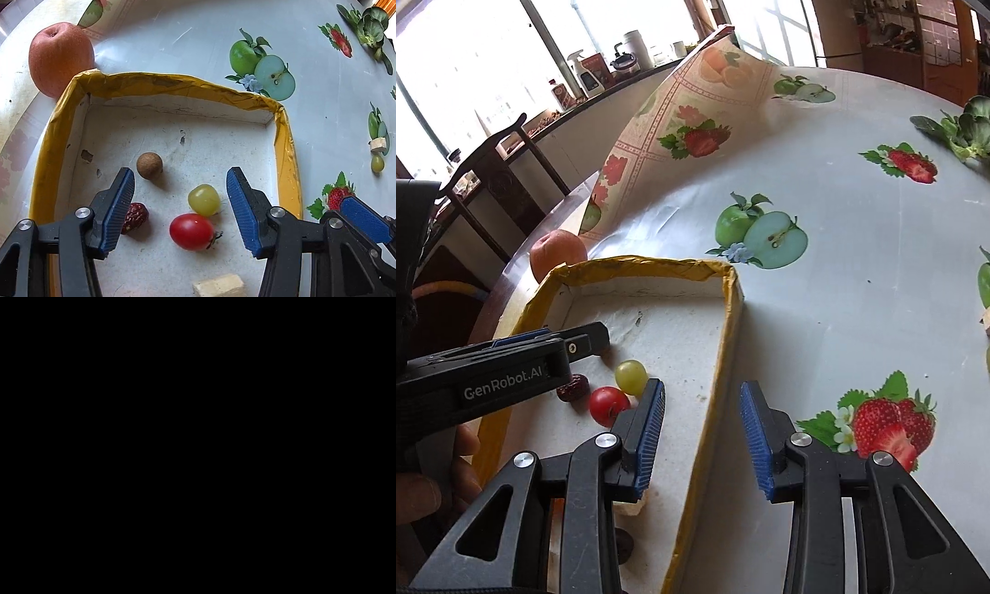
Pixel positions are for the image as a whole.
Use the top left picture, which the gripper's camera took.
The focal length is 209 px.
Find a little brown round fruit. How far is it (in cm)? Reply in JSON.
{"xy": [150, 165], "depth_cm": 15.3}
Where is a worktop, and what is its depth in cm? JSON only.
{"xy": [326, 99], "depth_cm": 23.2}
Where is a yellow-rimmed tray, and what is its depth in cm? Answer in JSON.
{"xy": [286, 146], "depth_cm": 16.5}
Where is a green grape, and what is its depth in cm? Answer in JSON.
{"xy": [204, 199], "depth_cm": 14.8}
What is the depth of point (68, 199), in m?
0.15
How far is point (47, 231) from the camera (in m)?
0.07
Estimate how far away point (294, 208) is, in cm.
13.8
